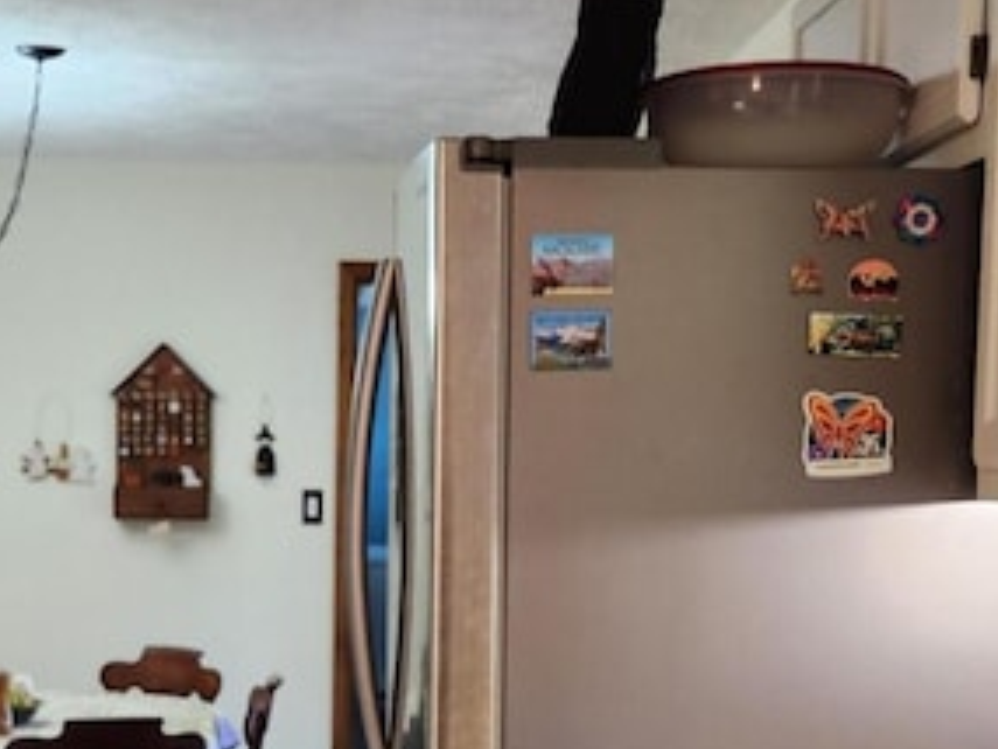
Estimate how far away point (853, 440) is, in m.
2.248
